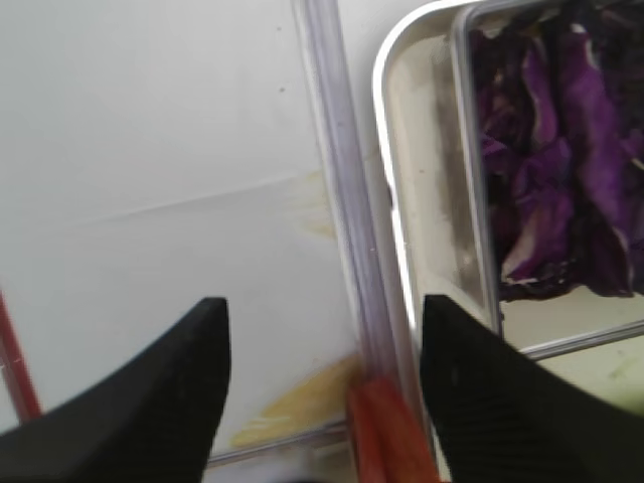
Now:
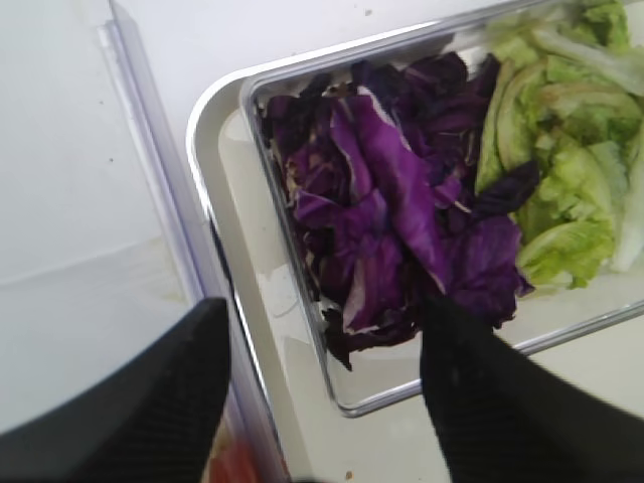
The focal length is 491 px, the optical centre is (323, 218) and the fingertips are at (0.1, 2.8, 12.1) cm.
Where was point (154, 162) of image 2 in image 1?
[323, 94]
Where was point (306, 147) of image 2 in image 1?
[488, 88]
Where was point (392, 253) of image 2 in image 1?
[565, 206]
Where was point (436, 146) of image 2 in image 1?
[627, 96]
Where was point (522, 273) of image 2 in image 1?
out of view
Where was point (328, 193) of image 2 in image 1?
[504, 139]
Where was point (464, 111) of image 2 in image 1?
out of view
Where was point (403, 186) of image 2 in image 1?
[595, 135]
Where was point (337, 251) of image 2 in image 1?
[516, 197]
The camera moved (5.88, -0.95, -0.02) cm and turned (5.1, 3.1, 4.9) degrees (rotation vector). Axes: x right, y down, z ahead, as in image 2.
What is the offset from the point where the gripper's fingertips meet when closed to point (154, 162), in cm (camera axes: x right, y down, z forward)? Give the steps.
Same point in image 1: (323, 94)
Lens distortion: small
Without the rotation = (323, 94) rotated by (-5.1, -3.1, -4.9) degrees = (288, 141)
Shift in x = 288 − 154 = 134 px
Pixels from centre = 288 − 323 = -35 px
Depth = (focal length × move right − pixels from centre × move ahead) / shift = (491 × 5.88 − (-35) × (-0.02)) / 134 = (2887.08 − 0.7) / 134 = 2886.38 / 134 = 21.5 cm
Right of the camera = (x − centre x) × depth / focal length = (154 − 323) × 21.5 / 491 = -7.4 cm
Down from the camera = (y − centre y) × depth / focal length = (162 − 218) × 21.5 / 491 = -2.5 cm
From the fingertips = (right, down, depth) − fingertips = (-7.4, -2.5, 21.5) − (0.1, 2.8, 12.1) = (-7.5, -5.3, 9.4) cm
Between the fingers? no
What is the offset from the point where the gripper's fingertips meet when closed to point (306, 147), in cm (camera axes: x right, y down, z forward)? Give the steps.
Same point in image 1: (488, 88)
Lens distortion: small
Without the rotation = (488, 88) rotated by (-5.1, -3.1, -4.9) degrees = (447, 124)
Shift in x = 447 − 306 = 141 px
Pixels from centre = 447 − 323 = 124 px
Depth = (focal length × move right − pixels from centre × move ahead) / shift = (491 × 5.88 − 124 × (-0.02)) / 141 = (2887.08 − (-2.48)) / 141 = 2889.56 / 141 = 20.5 cm
Right of the camera = (x − centre x) × depth / focal length = (306 − 323) × 20.5 / 491 = -0.7 cm
Down from the camera = (y − centre y) × depth / focal length = (147 − 218) × 20.5 / 491 = -3.0 cm
From the fingertips = (right, down, depth) − fingertips = (-0.7, -3.0, 20.5) − (0.1, 2.8, 12.1) = (-0.8, -5.8, 8.4) cm
Between the fingers? no
